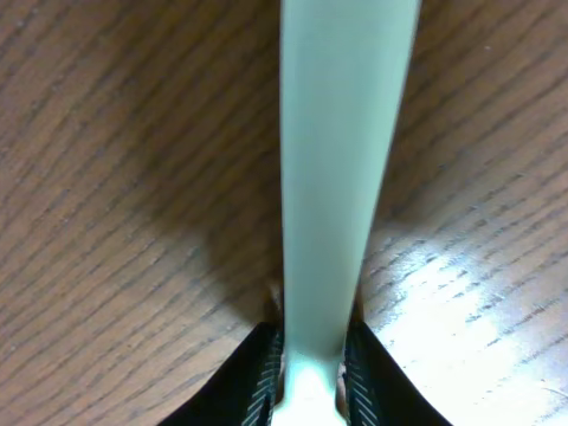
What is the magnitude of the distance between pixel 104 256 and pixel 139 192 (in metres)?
0.020

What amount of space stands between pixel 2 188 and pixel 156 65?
0.048m

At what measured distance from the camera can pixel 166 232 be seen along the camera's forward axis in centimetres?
9.1

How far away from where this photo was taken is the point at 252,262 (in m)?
0.091

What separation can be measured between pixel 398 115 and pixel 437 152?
0.011m

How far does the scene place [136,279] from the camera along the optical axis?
97mm

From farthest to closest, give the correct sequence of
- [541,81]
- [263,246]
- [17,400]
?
[17,400] → [263,246] → [541,81]

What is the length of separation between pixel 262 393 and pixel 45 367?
69 millimetres

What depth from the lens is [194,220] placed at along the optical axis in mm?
89

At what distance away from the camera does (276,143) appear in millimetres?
79

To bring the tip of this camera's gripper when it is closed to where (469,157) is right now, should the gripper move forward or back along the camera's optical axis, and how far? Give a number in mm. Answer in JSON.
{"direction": "back", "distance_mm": 20}

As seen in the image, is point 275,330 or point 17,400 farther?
point 17,400

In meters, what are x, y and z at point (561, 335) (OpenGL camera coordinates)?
(0.067, -0.030, -0.087)

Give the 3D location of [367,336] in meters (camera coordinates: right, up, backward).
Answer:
(0.019, -0.028, -0.085)

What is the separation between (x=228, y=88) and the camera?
76 millimetres

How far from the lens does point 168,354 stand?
10.5cm

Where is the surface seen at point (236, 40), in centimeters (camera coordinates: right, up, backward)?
(-0.9, 3.3, -7.3)

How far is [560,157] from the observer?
2.85 inches

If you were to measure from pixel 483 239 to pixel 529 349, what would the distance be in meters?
0.034

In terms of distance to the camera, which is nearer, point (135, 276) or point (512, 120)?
point (512, 120)

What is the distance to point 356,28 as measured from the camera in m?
0.068

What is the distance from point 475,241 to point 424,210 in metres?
0.014

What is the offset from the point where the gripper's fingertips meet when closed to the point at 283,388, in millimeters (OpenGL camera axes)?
(-6, -13, -10)

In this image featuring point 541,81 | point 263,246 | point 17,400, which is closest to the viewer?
point 541,81

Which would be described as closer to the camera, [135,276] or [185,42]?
[185,42]

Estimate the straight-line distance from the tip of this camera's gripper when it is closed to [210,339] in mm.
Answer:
26

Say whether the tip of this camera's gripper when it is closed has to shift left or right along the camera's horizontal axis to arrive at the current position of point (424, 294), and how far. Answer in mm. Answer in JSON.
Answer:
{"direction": "right", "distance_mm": 27}
